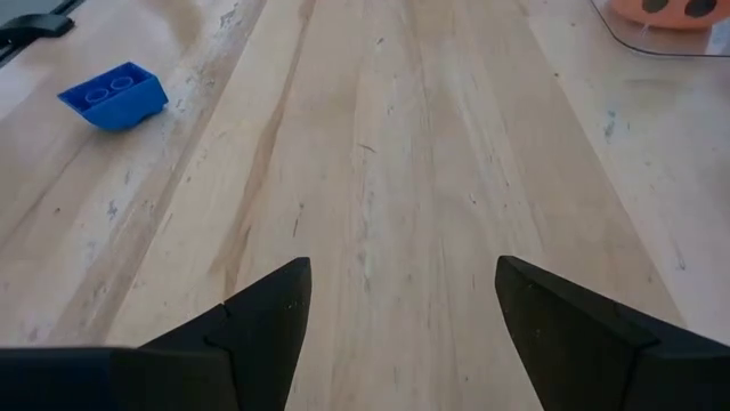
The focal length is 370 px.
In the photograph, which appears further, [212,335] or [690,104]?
[690,104]

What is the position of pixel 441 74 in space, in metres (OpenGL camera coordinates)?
(0.054, 0.097, -0.266)

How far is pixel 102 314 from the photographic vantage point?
15.6 cm

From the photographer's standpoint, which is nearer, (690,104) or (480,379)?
(480,379)

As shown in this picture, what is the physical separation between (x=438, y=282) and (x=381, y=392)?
0.169 feet

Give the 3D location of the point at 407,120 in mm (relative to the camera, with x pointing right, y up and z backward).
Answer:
(26, 56, -234)

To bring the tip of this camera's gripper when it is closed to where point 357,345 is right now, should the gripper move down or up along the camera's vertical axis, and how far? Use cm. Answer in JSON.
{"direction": "down", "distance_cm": 3.5}

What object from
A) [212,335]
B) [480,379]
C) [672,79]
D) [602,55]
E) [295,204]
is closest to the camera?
[212,335]

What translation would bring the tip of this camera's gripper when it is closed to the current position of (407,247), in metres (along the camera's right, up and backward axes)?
(0.009, 0.001, -0.065)

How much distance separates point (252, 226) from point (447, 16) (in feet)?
0.854

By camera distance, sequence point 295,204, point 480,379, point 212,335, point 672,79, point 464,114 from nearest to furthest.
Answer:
point 212,335, point 480,379, point 295,204, point 464,114, point 672,79

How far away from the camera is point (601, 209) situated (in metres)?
0.186

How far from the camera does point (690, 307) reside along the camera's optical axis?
5.99 inches

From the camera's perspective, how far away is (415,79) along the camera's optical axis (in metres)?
0.263

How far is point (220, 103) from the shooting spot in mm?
250

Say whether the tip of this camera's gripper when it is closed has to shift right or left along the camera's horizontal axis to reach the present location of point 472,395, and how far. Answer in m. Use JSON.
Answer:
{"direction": "right", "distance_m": 0.028}

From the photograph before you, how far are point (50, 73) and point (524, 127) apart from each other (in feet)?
1.133

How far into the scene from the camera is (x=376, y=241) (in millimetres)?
176

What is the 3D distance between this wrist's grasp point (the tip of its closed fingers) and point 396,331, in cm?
5.0

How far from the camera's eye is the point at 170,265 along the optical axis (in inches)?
6.72

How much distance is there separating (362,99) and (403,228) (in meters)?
0.109

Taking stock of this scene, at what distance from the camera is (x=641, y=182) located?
197 millimetres

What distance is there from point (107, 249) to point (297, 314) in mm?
138

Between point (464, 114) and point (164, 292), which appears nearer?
point (164, 292)

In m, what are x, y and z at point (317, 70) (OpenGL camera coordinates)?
(-0.036, 0.103, -0.273)

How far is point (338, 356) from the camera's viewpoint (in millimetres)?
143
